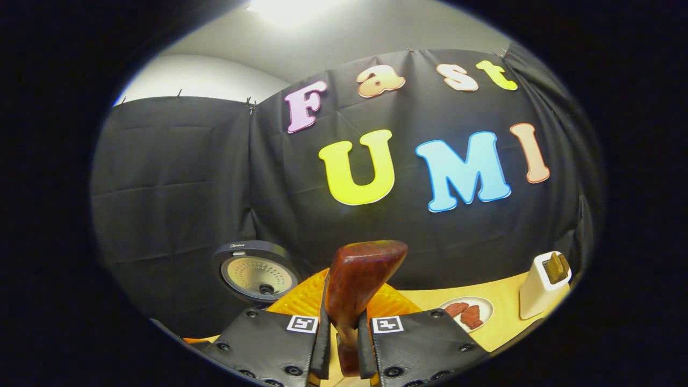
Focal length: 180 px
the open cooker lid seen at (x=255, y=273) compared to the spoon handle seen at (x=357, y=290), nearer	spoon handle
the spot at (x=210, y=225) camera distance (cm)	72.6
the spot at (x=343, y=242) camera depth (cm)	71.8
